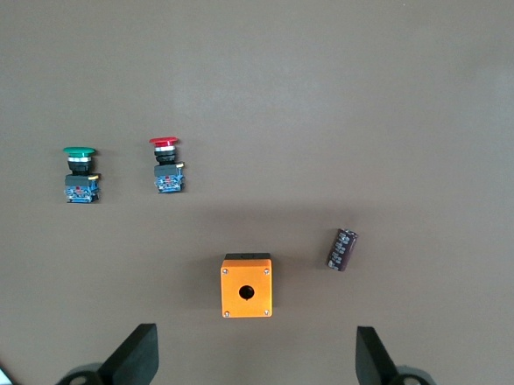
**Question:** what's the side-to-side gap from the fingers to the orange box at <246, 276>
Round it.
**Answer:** Maybe 4 cm to the left.

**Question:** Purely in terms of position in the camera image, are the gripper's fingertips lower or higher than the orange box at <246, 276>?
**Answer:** The gripper's fingertips are lower in the camera image.

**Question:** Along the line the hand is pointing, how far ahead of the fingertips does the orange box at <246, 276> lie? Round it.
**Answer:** Around 31 cm to go.

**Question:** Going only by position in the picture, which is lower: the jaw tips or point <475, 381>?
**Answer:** Point <475, 381> is lower in the picture.

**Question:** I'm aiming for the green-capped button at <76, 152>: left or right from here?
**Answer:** Left, that's it.

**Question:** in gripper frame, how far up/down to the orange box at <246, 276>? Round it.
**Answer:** The TCP, moving up or down in the gripper frame to center on the orange box at <246, 276>, needs to go 7 cm down.

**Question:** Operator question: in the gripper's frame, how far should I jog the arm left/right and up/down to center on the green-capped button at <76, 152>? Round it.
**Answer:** You'd move 27 cm to the left and 11 cm up.

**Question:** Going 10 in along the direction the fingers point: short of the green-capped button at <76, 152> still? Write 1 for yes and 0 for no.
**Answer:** 1

